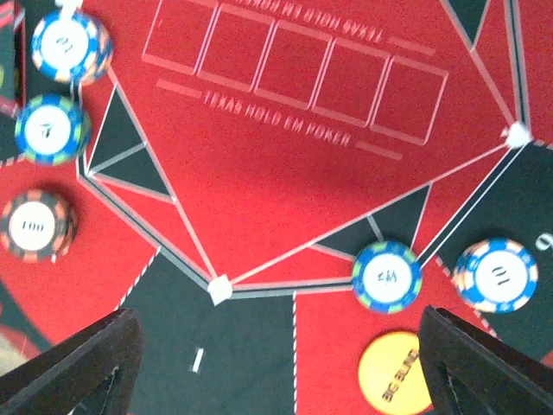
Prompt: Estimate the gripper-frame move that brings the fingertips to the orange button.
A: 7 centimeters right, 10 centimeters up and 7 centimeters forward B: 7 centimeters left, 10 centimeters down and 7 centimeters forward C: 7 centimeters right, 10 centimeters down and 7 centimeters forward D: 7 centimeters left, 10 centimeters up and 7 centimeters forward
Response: C

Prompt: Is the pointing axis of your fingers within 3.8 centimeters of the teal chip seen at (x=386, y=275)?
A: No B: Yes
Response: A

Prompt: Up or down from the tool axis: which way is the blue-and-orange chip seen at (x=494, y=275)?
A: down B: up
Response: A

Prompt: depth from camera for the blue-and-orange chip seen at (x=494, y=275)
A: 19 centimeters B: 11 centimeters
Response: A

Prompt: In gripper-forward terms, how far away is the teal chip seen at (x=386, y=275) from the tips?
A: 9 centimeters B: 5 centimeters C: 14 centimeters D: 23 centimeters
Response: A

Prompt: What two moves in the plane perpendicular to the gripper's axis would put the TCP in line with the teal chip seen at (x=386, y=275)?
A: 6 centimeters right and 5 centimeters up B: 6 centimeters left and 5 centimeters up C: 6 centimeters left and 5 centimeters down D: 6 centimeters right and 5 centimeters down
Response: D

